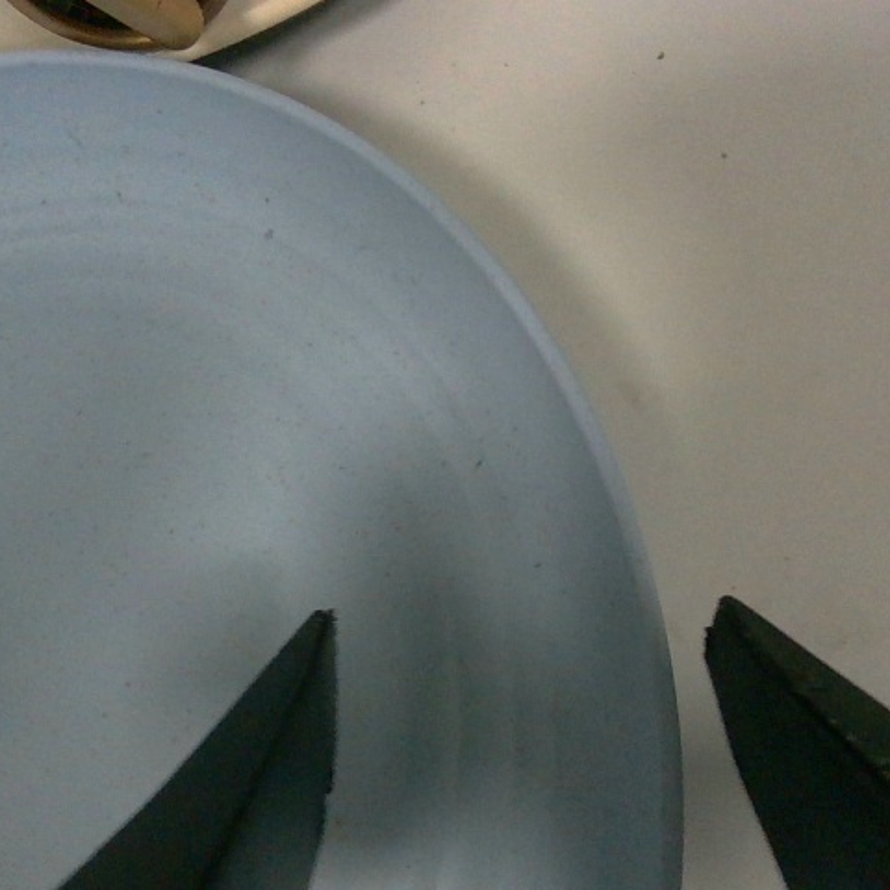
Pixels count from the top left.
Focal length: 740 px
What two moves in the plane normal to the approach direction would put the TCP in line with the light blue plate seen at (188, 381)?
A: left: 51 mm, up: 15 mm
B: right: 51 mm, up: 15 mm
A: left: 51 mm, up: 15 mm
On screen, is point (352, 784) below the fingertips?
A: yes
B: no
A: yes
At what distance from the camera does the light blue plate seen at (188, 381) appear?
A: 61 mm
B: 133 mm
B: 133 mm
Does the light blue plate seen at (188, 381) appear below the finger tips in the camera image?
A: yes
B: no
B: no
